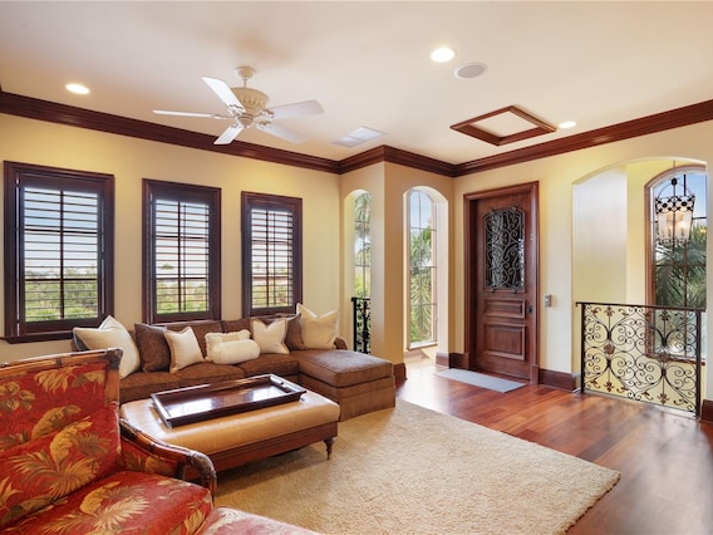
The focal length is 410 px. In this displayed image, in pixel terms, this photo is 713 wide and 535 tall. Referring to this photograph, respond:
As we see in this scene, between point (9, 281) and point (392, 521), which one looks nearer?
point (392, 521)

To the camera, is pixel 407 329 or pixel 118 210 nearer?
pixel 118 210

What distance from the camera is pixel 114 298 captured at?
13.3ft

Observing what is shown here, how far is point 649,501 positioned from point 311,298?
3946mm

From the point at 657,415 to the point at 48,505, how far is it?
468 cm

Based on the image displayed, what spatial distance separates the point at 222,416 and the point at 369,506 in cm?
109

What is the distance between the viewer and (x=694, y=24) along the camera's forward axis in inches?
97.9

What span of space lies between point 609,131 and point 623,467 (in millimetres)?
3257

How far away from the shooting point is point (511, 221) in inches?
210

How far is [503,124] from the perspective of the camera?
4335mm

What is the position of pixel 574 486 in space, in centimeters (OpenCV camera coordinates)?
(139, 140, 261)

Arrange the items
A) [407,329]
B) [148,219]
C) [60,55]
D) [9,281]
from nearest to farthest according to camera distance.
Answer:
[60,55] < [9,281] < [148,219] < [407,329]

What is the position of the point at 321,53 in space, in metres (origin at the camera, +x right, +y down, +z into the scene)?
(-0.24, -1.47, 2.81)

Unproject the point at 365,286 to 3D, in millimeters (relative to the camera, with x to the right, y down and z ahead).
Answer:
(152, 312, 6574)

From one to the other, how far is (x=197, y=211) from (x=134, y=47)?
2.07m

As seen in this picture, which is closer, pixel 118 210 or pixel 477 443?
pixel 477 443

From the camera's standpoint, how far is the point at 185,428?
2517 mm

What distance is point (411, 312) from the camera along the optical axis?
23.1 feet

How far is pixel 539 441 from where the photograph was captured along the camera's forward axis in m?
3.32

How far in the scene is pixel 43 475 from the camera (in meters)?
1.60

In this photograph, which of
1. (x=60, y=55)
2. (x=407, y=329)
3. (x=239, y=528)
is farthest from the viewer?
(x=407, y=329)

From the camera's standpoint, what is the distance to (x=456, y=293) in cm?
589

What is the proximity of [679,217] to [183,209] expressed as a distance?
6.60m
